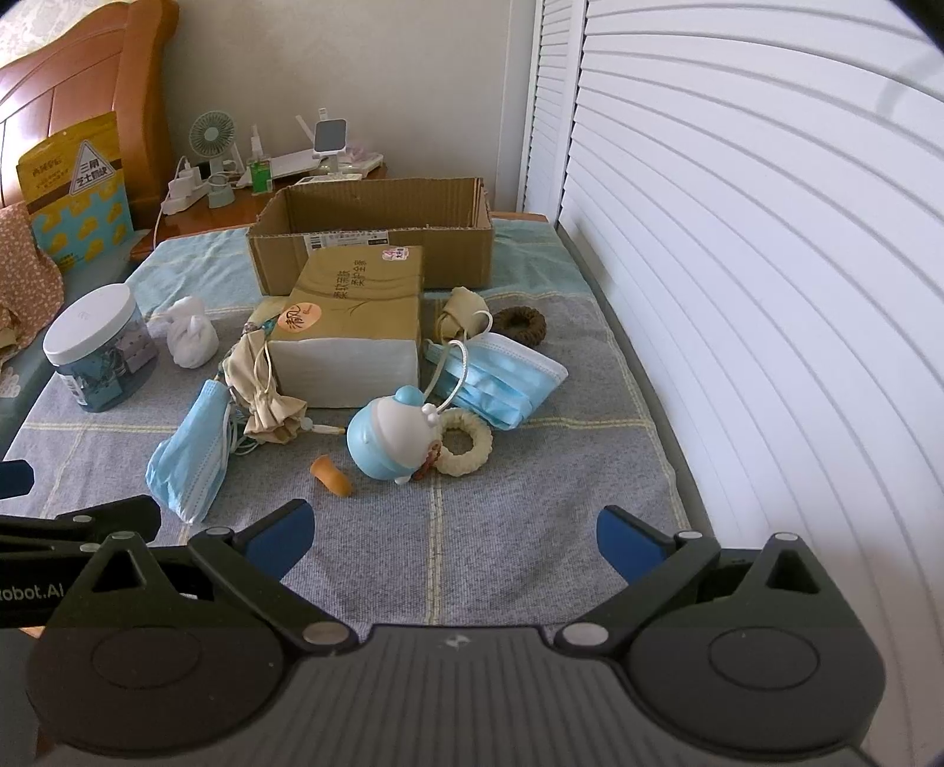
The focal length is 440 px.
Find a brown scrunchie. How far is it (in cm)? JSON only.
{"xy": [523, 323], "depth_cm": 33.8}
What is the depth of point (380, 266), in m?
0.313
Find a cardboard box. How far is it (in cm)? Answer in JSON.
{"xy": [443, 216], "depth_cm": 47.0}
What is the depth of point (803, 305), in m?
0.161
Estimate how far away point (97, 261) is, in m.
0.658
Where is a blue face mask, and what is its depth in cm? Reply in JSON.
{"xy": [184, 475], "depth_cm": 22.2}
